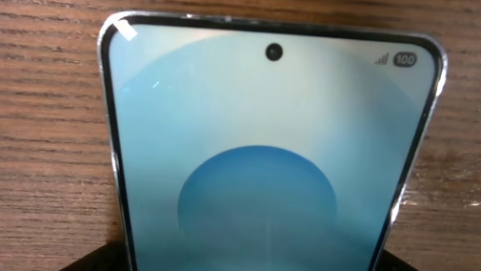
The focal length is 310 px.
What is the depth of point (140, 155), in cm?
7.1
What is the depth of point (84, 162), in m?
0.082
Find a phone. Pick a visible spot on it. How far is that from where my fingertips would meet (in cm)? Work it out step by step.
Where the fingertips would meet: pixel (245, 263), depth ≈ 9.5 cm
Phone: pixel (270, 114), depth ≈ 6.6 cm
Ahead = object depth - fingertip depth = 6.6 - 9.5 = -2.9 cm
Right of the fingertips ≈ 0.6 cm
Down from the fingertips ≈ -4.2 cm
Total distance = sqrt(ahead^2 + right^2 + down^2) = sqrt((-2.9)^2 + 0.6^2 + (-4.2)^2) = 5.1 cm
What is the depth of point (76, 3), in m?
0.065
